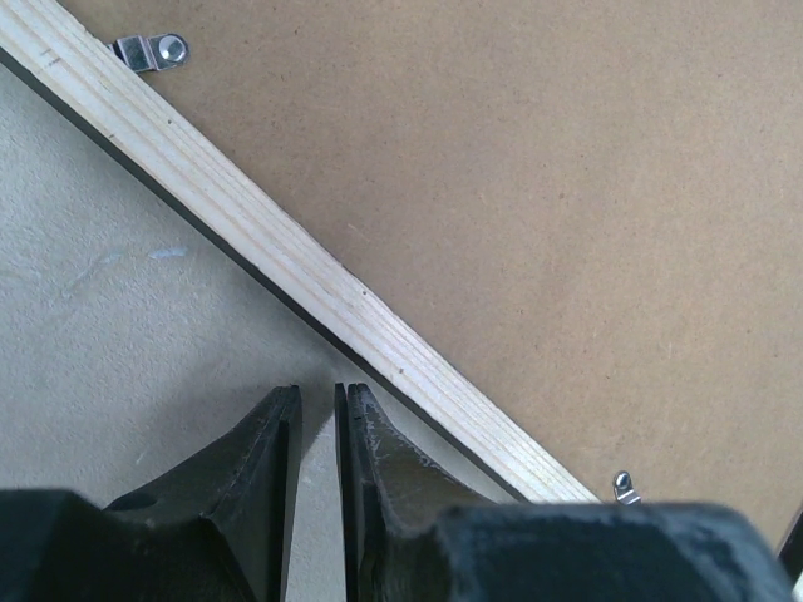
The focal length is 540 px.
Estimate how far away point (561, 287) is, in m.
0.17
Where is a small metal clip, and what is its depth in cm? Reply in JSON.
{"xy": [158, 53], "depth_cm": 12.5}
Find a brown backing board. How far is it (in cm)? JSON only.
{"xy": [575, 168], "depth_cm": 17.0}
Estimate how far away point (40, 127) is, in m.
0.12
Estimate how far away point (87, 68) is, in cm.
11.5
